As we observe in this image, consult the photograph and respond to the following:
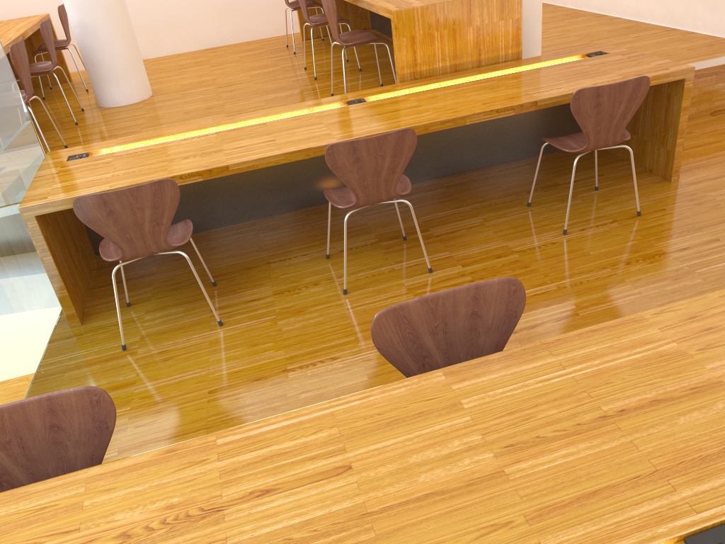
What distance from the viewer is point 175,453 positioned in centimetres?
125

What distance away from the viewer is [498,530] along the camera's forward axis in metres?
1.02

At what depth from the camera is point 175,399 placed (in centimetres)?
233

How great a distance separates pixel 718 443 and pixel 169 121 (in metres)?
3.95

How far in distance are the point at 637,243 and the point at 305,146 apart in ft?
5.19

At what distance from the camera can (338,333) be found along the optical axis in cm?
257

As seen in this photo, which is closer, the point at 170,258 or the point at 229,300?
the point at 229,300

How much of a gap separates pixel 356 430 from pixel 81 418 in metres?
0.60

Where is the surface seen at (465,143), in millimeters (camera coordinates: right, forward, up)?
(618, 3766, 771)

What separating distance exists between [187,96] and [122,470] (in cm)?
411

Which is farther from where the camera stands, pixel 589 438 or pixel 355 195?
pixel 355 195

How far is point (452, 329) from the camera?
1516 millimetres

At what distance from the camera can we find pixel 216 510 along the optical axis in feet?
3.67

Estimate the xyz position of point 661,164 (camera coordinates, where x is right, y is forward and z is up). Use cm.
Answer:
(164, 344, 59)

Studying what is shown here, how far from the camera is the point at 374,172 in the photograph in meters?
2.59

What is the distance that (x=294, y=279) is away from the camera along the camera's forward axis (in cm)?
299

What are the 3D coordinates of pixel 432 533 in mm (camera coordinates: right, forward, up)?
(115, 1027, -427)

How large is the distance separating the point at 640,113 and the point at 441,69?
1137mm

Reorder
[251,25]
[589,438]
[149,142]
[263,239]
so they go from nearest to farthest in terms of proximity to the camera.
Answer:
[589,438] → [149,142] → [263,239] → [251,25]

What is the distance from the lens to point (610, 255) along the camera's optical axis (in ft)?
9.30

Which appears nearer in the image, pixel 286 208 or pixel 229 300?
pixel 229 300

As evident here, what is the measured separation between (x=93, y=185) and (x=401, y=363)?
1.80 metres

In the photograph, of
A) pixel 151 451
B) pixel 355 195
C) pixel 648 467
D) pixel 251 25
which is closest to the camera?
pixel 648 467
